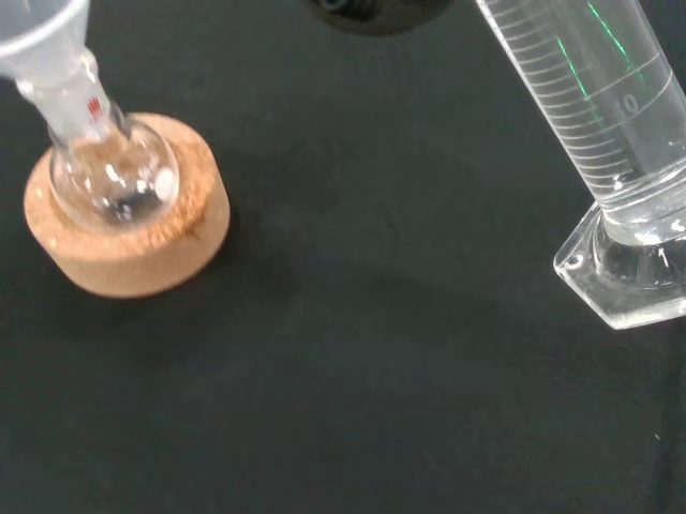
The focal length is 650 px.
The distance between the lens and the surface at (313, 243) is 289 mm.
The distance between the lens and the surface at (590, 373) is 252 mm.
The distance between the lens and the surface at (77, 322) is 273 mm.
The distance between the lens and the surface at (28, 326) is 273 mm.
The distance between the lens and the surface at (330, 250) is 287 mm.
